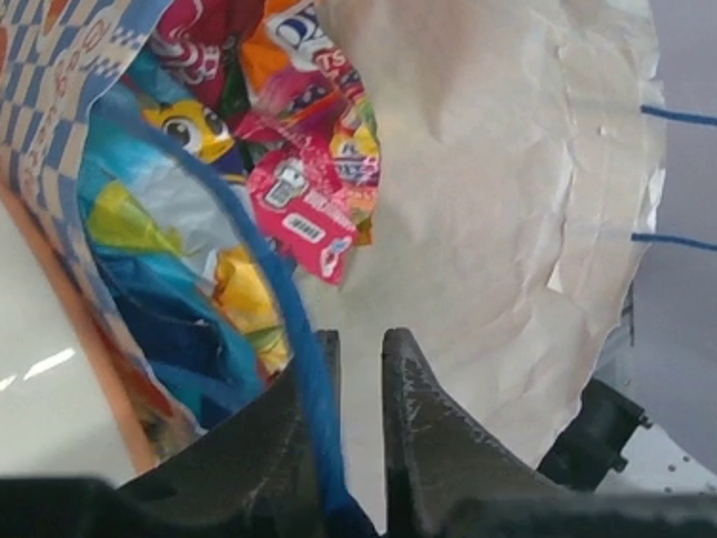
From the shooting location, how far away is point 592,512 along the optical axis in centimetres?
3.3

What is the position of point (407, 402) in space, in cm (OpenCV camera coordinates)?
(0.7, 1.8, 10.2)

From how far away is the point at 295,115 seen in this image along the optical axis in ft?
1.202

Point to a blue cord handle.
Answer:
(295,327)

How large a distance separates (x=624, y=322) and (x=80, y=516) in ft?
2.962

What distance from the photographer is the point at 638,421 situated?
58.2 cm

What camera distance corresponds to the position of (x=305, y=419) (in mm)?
98

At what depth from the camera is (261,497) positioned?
7.0cm

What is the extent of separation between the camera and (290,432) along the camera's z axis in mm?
92

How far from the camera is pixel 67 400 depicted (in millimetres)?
181

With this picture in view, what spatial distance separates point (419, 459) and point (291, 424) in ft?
0.066

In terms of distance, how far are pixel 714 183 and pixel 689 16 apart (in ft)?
0.579

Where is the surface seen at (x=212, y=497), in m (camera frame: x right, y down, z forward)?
(-0.014, 0.021, 0.072)

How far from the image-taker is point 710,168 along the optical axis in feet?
2.476
